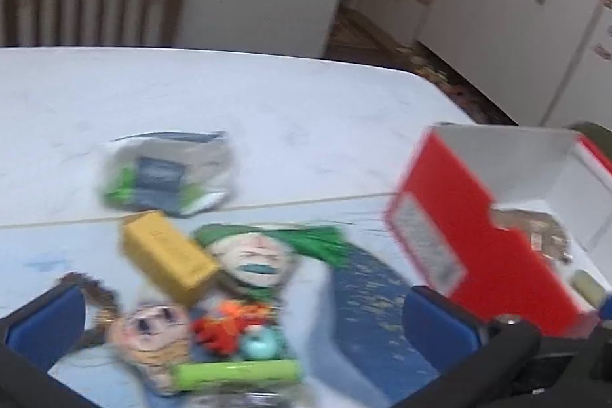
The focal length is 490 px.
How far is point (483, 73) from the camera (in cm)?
229.7
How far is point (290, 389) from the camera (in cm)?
30.3
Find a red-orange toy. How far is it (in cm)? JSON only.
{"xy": [227, 321], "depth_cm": 30.6}
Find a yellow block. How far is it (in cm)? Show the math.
Pixel: (168, 264)
Edges: (124, 219), (206, 290)
Size in pixels = sqrt((206 - 124)**2 + (290 - 219)**2) = 108 px
True size ~ 7.8 cm
Depth = focal length * true size / size in pixels = 490 * 7.8 / 108 = 35.4 cm
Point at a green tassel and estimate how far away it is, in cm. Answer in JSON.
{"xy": [322, 242], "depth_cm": 41.2}
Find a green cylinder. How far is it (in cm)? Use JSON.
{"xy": [236, 375], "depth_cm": 28.4}
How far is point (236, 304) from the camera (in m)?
0.32
